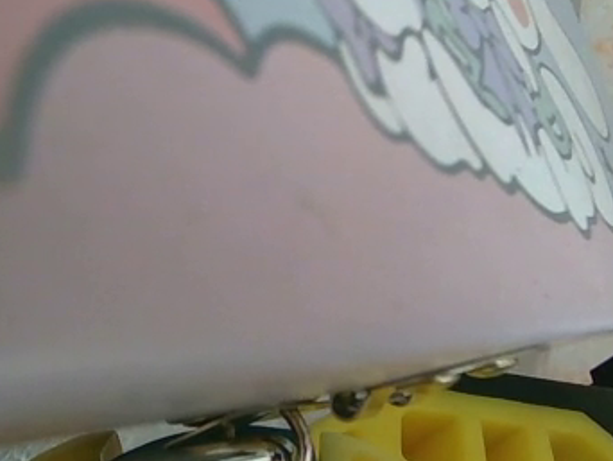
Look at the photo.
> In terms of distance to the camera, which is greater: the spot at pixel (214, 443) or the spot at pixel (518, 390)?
spot at pixel (518, 390)
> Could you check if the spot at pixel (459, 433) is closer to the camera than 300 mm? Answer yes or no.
Yes.
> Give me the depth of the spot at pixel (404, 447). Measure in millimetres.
125
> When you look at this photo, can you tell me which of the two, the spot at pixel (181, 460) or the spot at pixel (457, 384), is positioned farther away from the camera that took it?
spot at pixel (457, 384)
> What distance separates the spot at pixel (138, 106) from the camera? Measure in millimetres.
53
